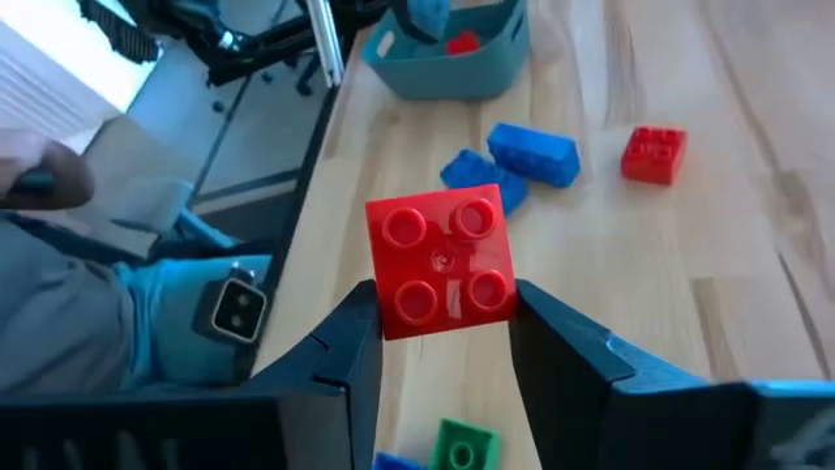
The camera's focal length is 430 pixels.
[request] Compared to 5.3 cm, is the red block wider? Format: JSON
[reply] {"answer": false}
[request] Depth of the red block from the viewer (cm)? Format: JSON
[reply] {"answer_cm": 9.4}
